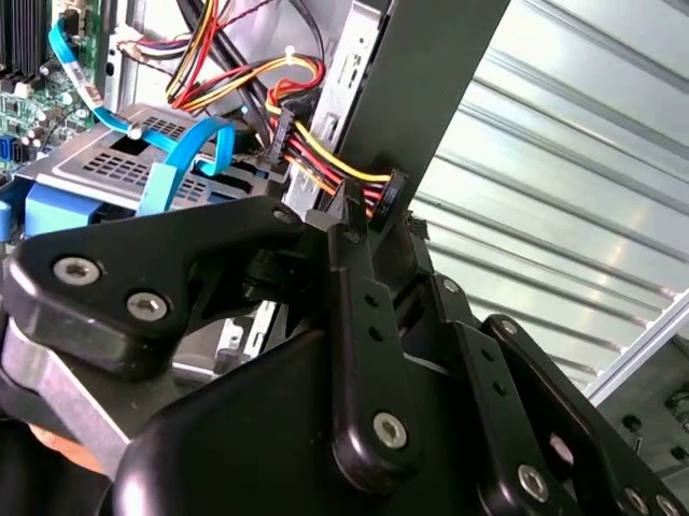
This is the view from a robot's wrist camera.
Please report the distance between the lens and the point at 73,96. (Unit: m) Just the number. -> 0.289
Please report the distance between the lens and the black plug at 384,194. (Unit: m) Just the number. -> 0.161
Please report the distance between the lens and the point at 436,215. (Unit: m) Just the number. -> 0.378
Please report the distance between the lens and the point at 69,271. (Unit: m) Just the number. -> 0.067
Please report the distance between the lens and the point at 52,427. (Unit: m) Just the number. -> 0.074
Please report the distance between the lens and the point at 658,375. (Unit: m) Just the number. -> 1.664
Depth ordering question: the point at 164,288 in front of the point at 354,103 relative to the camera? Write 1 for yes and 0 for no. -> 1
The point at 69,271 and the black plug at 384,194: distance (m)? Just the number. -> 0.114
